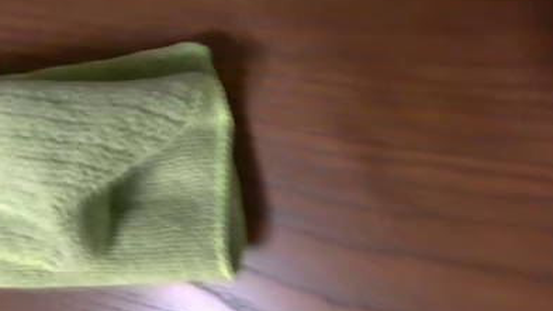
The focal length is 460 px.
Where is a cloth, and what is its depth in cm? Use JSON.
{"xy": [44, 179], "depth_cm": 18.1}
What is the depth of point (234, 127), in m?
0.184
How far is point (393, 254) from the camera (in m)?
0.174
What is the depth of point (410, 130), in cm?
16.3
